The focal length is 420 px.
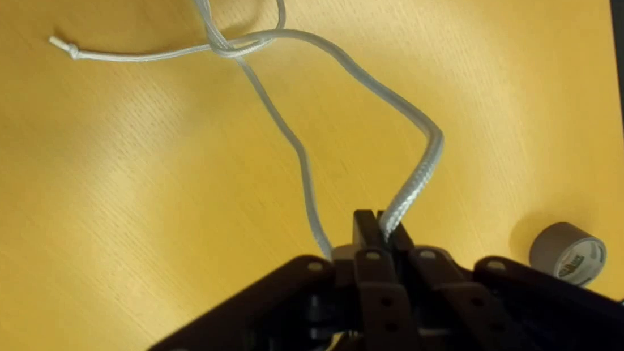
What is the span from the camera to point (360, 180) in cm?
49.3

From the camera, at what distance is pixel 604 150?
0.583 m

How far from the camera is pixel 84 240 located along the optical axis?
0.438m

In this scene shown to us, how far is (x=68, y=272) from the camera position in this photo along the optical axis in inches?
17.45

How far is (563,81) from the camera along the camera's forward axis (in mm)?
520

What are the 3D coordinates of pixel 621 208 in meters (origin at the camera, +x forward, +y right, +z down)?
(0.634, 0.463, 0.049)

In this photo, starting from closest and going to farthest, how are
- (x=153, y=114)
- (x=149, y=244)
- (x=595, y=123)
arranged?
1. (x=153, y=114)
2. (x=149, y=244)
3. (x=595, y=123)

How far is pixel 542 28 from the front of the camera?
484 mm

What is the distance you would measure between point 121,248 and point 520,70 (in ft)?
1.639

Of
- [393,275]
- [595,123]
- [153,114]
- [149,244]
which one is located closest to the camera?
[393,275]

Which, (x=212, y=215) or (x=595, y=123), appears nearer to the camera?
(x=212, y=215)

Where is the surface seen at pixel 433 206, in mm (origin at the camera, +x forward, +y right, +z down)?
(538, 156, 40)

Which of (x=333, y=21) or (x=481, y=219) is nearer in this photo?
(x=333, y=21)

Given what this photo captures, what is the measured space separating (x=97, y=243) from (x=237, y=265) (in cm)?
15.5

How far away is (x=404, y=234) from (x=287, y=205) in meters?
0.340

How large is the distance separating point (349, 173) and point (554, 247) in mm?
332

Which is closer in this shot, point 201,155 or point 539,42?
point 201,155

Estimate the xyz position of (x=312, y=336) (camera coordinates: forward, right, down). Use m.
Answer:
(0.121, 0.000, 0.047)

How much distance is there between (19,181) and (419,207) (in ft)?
1.457

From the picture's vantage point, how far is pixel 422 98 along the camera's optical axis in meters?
0.477

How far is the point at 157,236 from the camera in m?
0.454

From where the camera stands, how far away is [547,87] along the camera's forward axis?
0.517 m

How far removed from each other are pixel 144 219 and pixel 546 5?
1.658 ft
